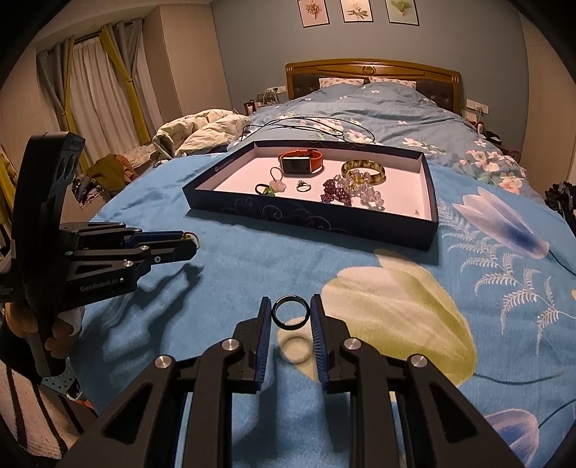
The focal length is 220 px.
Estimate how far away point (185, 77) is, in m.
1.732
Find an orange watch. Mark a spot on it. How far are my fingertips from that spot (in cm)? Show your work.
Where the fingertips would meet: pixel (291, 310), depth ≈ 12.9 cm
Orange watch: pixel (301, 161), depth ≈ 29.0 cm
Ahead = object depth - fingertip depth = 29.0 - 12.9 = 16.1 cm
Right of the fingertips ≈ 1.5 cm
Down from the fingertips ≈ -15.8 cm
Total distance = √(ahead² + right² + down²) = √(16.1² + 1.5² + (-15.8)²) = 22.6 cm
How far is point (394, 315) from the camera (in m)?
0.134
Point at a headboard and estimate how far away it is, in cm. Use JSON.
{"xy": [441, 91], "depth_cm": 126.6}
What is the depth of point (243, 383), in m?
0.061
